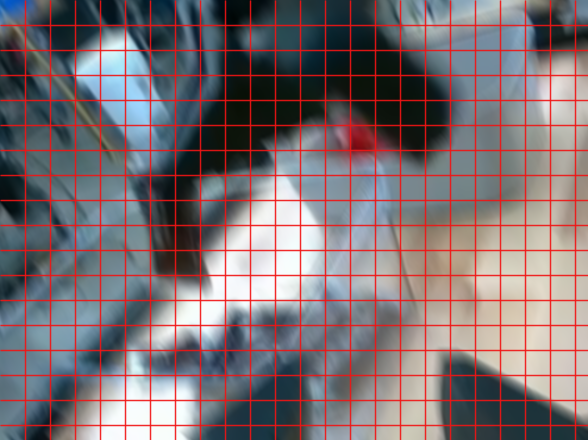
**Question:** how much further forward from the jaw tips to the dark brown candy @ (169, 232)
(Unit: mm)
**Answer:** Still 153 mm.

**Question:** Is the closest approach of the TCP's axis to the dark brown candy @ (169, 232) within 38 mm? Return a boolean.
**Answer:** False

